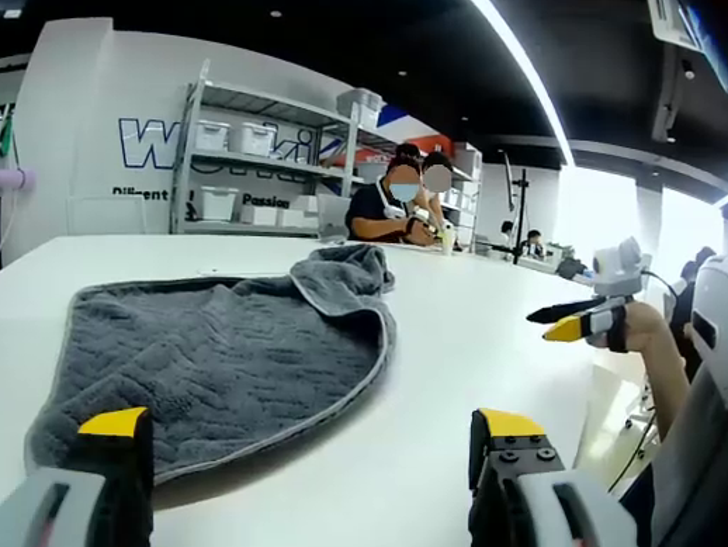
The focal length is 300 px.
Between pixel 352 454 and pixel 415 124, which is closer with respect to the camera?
pixel 352 454

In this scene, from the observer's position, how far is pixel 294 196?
135.96 inches

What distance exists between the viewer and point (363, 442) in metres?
0.175

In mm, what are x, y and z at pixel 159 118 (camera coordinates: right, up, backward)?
(-1971, 1581, -2148)

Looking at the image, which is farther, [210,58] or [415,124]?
[415,124]

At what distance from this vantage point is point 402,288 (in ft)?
2.156

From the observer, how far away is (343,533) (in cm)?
10.2

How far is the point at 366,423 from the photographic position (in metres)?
0.195

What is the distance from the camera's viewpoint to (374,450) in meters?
0.168

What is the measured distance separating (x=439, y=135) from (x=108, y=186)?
554.2 centimetres

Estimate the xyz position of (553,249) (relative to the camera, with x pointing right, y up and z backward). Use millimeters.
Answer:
(2636, 338, -3514)

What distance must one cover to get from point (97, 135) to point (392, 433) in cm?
322.7

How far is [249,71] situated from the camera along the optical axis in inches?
104.63

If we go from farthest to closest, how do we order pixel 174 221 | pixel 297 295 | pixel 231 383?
pixel 174 221 → pixel 297 295 → pixel 231 383

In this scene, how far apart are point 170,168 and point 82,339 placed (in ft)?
9.797

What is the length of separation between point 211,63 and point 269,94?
961 millimetres

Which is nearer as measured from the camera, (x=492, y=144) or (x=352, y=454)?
(x=352, y=454)

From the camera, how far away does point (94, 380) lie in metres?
0.131

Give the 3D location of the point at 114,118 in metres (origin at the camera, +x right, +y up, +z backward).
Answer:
(-2.302, 1.527, -1.787)

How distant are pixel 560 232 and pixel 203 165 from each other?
20.082 ft

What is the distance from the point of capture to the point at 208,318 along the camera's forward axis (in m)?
0.279

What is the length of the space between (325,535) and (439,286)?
2.257ft

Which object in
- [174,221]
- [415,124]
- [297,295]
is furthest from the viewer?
[415,124]
